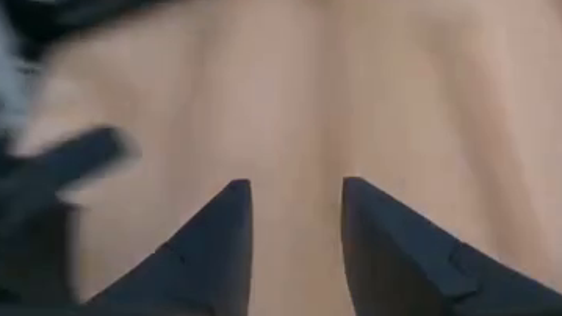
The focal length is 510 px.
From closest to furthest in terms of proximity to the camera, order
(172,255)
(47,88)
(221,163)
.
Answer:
(172,255), (221,163), (47,88)

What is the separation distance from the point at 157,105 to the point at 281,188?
6.00 inches

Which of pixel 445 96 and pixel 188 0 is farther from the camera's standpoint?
pixel 188 0

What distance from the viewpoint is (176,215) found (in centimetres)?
35.2

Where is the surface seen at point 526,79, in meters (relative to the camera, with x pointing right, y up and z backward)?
(0.136, 0.044, -0.287)

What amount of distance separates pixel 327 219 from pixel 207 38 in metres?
0.21

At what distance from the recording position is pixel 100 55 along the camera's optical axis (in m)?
0.50

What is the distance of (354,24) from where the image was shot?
0.36m

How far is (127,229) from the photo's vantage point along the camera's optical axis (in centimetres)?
36.5

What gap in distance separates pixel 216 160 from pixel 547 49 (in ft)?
0.71

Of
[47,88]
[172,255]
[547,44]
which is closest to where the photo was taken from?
[172,255]

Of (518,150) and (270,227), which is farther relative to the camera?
(270,227)

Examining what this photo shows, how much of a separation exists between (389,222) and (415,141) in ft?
0.73

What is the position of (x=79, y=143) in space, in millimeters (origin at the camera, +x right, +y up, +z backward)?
(-90, 7, -220)

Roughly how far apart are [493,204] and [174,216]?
20.1cm

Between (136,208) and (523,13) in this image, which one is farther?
(136,208)

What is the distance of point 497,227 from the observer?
25.8 centimetres

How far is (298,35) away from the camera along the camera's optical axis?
1.258ft

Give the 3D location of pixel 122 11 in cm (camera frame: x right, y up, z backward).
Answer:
(-16.7, 15.4, -51.4)

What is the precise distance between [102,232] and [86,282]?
0.04 metres

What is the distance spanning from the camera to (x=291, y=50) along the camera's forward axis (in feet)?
1.25

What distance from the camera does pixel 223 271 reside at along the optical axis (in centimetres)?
6.6

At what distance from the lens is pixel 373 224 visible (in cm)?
8.6
